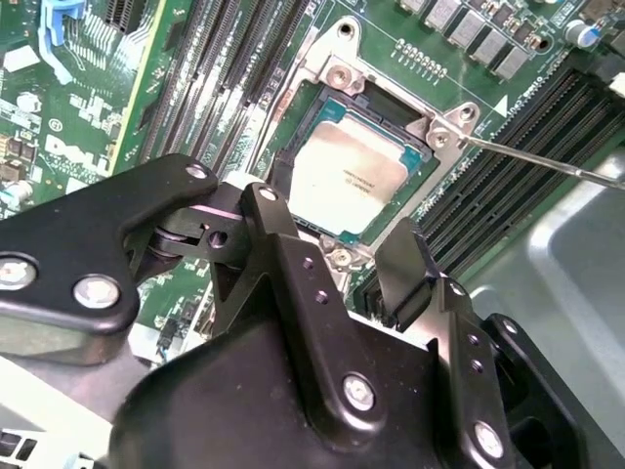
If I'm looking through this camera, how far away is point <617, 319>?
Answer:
135 mm
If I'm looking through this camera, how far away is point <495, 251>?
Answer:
187 mm
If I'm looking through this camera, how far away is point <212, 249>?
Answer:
106 mm
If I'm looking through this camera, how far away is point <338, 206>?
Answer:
165 mm
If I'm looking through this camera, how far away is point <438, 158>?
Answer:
158 mm
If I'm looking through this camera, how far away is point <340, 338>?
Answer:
71 mm
